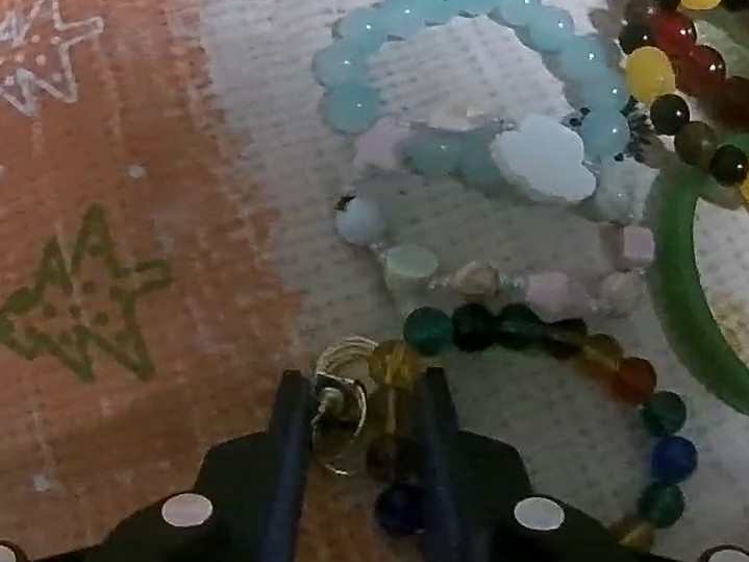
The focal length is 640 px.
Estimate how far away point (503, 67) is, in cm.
15.1
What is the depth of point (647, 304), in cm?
12.7
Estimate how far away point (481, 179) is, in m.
0.138
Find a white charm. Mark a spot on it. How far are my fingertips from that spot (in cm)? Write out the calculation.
Where the fingertips would meet: at (359, 406), depth ≈ 13.1 cm
White charm: at (538, 155), depth ≈ 12.6 cm
Forward = object depth − fingertip depth = 12.6 − 13.1 = -0.5 cm
Right of the fingertips ≈ 3.6 cm
Down from the fingertips ≈ -5.2 cm
Distance = √(forward² + right² + down²) = √((-0.5)² + 3.6² + (-5.2)²) = 6.3 cm
